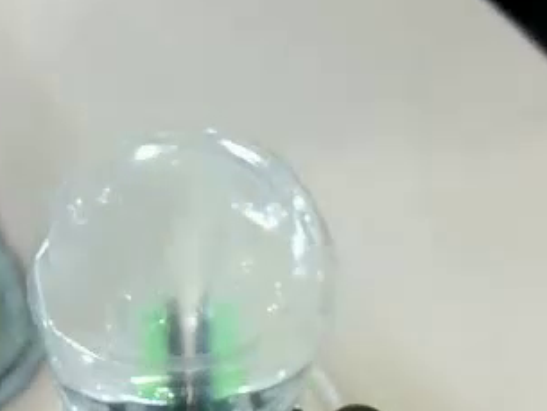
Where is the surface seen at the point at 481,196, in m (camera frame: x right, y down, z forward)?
(0.095, -0.003, 0.288)

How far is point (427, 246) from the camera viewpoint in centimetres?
28.5

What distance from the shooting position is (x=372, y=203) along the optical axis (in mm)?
297

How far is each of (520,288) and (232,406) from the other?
8.59 inches

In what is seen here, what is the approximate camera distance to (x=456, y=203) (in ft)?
0.952

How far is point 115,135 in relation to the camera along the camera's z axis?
333 mm

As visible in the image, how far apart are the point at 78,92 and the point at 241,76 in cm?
9.3

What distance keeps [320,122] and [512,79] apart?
0.322ft

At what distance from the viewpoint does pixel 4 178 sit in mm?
337

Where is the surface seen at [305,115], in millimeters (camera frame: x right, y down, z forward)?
(16, -43, 318)

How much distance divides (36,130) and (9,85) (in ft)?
0.134

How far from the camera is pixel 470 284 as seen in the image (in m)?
0.276

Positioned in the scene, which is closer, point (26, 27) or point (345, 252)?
point (345, 252)

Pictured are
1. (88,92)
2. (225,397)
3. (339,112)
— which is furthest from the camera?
(88,92)

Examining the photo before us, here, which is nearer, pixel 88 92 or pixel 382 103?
pixel 382 103

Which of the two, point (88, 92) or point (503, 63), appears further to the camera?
point (88, 92)

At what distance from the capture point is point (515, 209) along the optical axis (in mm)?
284

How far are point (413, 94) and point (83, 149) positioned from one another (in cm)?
17.1

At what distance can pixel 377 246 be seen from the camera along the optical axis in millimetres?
290

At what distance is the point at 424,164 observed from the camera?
299mm

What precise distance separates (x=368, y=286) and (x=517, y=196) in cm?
7.9

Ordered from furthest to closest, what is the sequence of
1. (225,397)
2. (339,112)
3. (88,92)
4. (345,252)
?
(88,92)
(339,112)
(345,252)
(225,397)

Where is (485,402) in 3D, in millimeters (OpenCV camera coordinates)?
(90, 82, 259)
